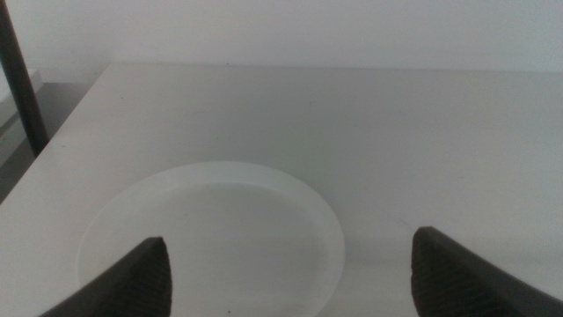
<question>Which way is the dark upright post from the fingertips, left or right, and how far?
(A) right 0.253 metres (B) left 0.253 metres</question>
<answer>B</answer>
<question>In the wrist cam, what up/down offset separates the end effector's pointing axis from the dark upright post?</question>
<answer>up 0.002 metres</answer>
<question>How far to the side of the end effector does the white bowl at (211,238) lie?
(A) left 0.060 metres (B) right 0.060 metres</question>
<answer>A</answer>
